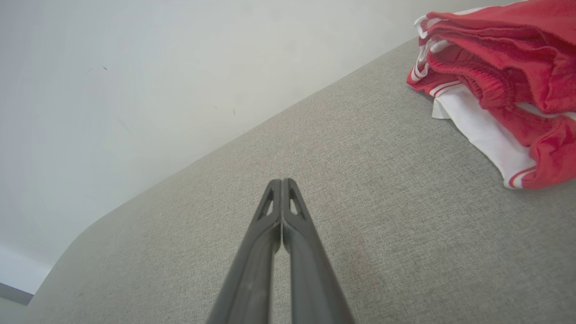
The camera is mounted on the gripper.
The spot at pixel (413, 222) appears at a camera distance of 158 mm.
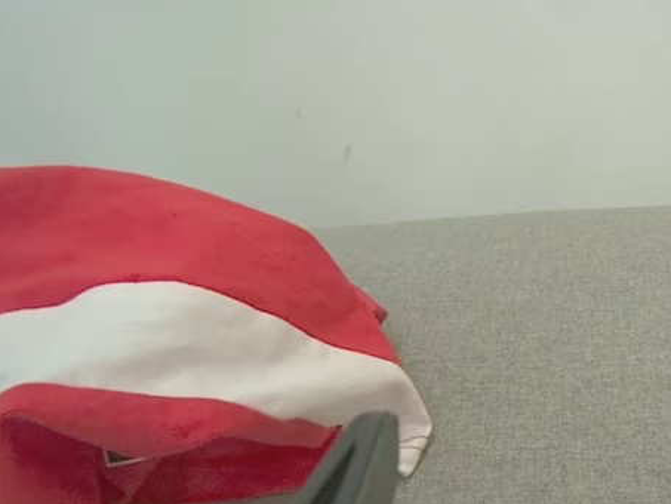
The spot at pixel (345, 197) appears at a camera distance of 696 mm.
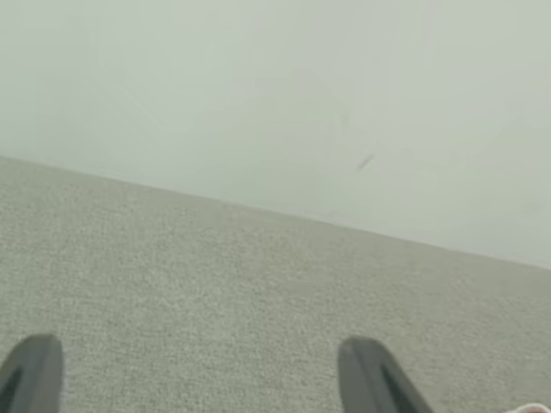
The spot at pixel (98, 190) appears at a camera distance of 425 mm.
